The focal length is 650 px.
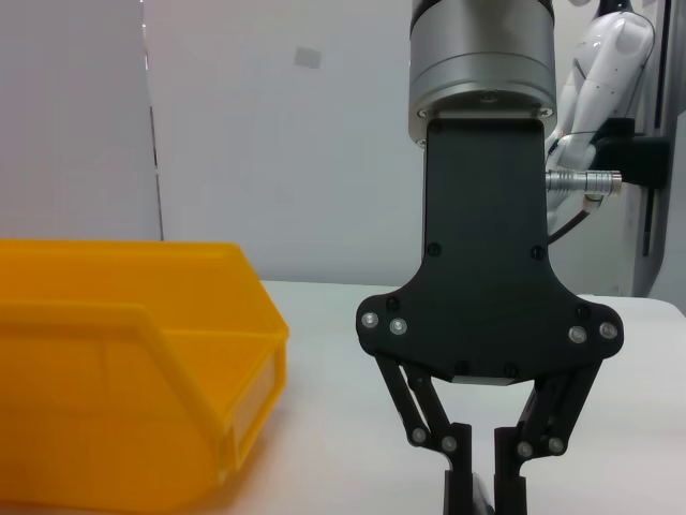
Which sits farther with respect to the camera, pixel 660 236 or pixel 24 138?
pixel 660 236

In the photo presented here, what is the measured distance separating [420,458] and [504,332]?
0.680 ft

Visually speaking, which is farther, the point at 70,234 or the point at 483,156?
the point at 70,234

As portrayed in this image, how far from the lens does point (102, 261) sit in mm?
445

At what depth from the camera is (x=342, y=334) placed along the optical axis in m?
0.62

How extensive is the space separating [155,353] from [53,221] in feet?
1.96

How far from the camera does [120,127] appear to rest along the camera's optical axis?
77.5cm

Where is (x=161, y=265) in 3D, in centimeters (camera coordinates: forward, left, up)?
(43.6, 11.6, -0.4)

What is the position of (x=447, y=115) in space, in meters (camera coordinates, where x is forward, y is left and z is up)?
(0.230, -0.039, 0.051)

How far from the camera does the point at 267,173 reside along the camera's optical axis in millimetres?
806

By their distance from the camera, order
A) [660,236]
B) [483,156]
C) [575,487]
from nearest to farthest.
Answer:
[483,156] → [575,487] → [660,236]

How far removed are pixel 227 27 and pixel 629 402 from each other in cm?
58.9

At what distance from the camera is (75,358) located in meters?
0.32

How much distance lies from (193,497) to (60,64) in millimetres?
619

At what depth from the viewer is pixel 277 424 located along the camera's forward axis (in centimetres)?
44.5

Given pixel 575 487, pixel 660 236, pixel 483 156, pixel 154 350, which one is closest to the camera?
pixel 483 156

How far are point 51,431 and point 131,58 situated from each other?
550mm

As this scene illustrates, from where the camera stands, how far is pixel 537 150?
0.23 metres

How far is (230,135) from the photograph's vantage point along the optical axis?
0.80m

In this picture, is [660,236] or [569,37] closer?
[660,236]

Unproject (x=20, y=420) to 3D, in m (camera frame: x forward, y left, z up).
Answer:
(0.336, 0.161, -0.081)

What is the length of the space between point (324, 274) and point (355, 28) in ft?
0.97

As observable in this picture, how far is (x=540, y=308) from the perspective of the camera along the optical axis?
0.710 ft
